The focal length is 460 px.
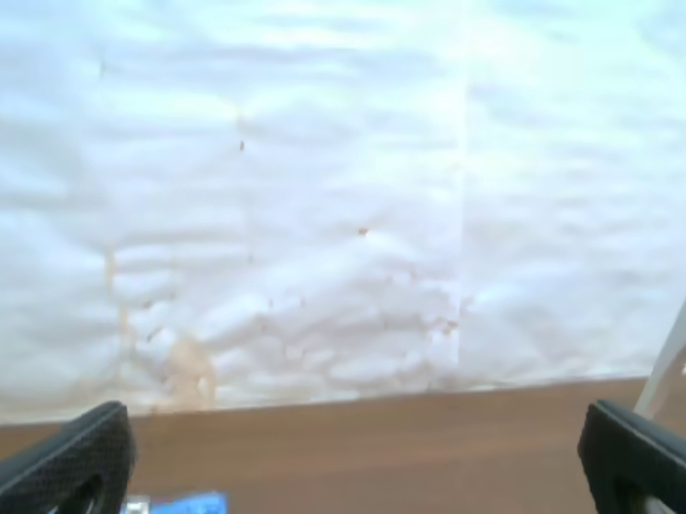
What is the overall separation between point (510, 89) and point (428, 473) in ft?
1.682

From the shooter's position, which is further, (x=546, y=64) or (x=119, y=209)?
(x=546, y=64)

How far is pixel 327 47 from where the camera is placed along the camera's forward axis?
0.593 metres

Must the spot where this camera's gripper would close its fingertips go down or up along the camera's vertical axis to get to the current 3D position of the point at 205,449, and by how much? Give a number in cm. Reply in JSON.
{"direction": "down", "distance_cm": 20.5}

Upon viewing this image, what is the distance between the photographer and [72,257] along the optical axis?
23.43 inches

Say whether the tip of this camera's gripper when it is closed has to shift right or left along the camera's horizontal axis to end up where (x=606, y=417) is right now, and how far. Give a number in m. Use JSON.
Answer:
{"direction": "right", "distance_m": 0.046}

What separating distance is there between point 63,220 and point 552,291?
69.2 cm

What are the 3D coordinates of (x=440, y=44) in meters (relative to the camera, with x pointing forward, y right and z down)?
(0.614, 0.130, -0.282)

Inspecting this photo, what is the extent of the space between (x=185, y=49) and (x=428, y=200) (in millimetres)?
369

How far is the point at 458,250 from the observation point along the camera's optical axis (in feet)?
2.203

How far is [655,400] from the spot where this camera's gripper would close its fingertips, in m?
0.542

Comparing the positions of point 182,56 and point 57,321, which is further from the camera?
point 57,321

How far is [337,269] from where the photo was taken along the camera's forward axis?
2.139ft

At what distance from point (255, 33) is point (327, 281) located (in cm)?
33.5

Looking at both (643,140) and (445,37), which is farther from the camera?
(643,140)

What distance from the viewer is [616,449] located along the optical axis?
7.8 centimetres

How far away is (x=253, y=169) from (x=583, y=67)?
0.483m

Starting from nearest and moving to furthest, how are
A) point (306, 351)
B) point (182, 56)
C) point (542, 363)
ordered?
point (182, 56) → point (306, 351) → point (542, 363)

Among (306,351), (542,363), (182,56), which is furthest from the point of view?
(542,363)

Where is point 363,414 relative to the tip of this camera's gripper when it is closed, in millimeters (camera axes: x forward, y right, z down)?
(556, 28, 187)

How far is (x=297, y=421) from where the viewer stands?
634 millimetres

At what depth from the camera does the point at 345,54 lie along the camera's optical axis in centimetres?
59.8

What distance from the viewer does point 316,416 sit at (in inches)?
25.54

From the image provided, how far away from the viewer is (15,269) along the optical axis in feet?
1.930

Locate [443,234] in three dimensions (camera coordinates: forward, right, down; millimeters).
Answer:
(663, 145, -32)

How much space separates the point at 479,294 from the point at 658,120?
1.212 feet

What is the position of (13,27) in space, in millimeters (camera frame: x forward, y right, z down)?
(539, -383, -267)
